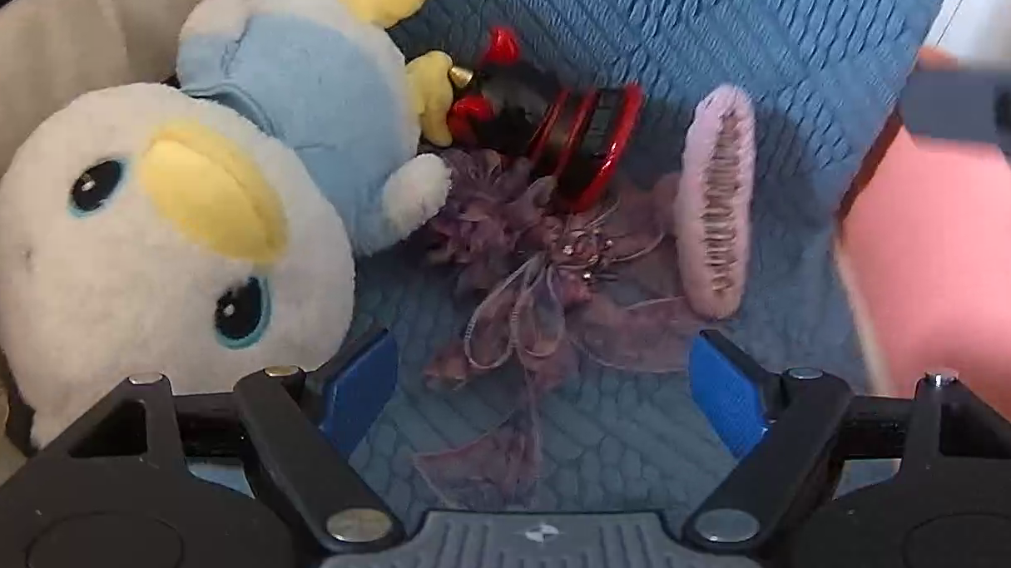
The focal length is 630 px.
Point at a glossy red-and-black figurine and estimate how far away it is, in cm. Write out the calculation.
Position in the image: (554, 126)
Endpoints: (452, 73), (620, 156)
Size in the image = sqrt((620 - 452)^2 + (156 - 73)^2) = 187 px
True size: about 9.2 cm
Distance from the camera = focal length * true size / size in the image = 630 * 9.2 / 187 = 31.0 cm
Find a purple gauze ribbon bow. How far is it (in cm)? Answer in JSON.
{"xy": [537, 288], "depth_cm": 25.6}
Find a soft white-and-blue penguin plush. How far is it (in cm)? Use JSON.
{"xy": [213, 189], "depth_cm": 14.8}
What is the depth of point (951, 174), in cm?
27.9
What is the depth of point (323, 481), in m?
0.069
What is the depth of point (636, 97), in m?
0.296
